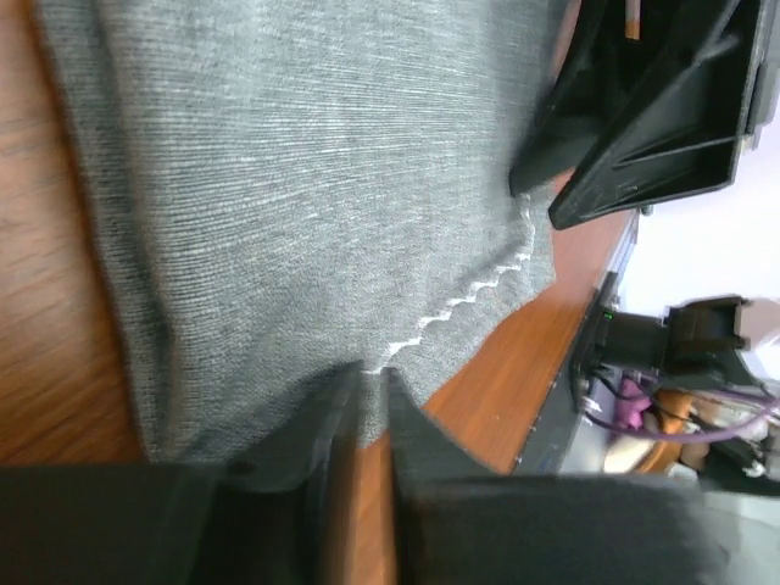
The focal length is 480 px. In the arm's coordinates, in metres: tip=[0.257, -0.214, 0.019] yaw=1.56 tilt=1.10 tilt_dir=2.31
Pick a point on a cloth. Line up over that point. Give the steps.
Cloth: at (294, 161)
Going straight down, the gripper lands at: (358, 371)
Offset right in the image ~ -0.026 m
Offset up in the image ~ 0.062 m
Image right, in the arm's axes = (cos(yaw), sin(yaw)) = (cos(1.56), sin(1.56)) = (0.011, 1.000)
Image up, in the arm's axes = (-sin(yaw), cos(yaw)) = (-1.000, 0.011)
Move = offset right * image right + offset up * image up = -0.026 * (0.011, 1.000) + 0.062 * (-1.000, 0.011) = (-0.062, -0.025) m
Goal = tip + move = (0.257, -0.214) + (-0.062, -0.025) = (0.195, -0.239) m
Distance to move = sqrt((-0.062)**2 + (-0.025)**2) = 0.067 m
Lined up before moving (within 0.02 m)? 0.067 >= 0.02, so no
